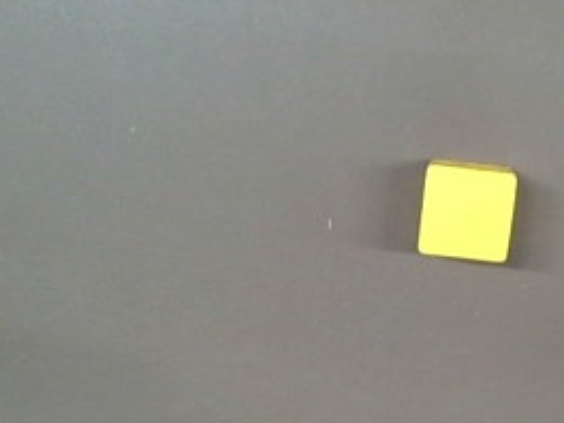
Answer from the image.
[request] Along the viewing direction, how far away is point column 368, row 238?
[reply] 51.4cm
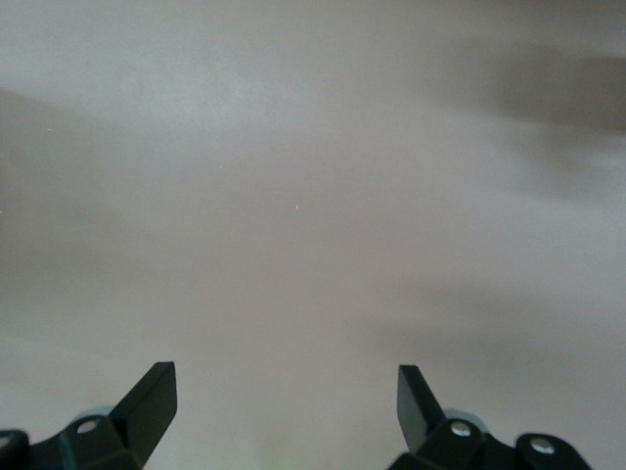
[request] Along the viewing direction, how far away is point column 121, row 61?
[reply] 56.4cm
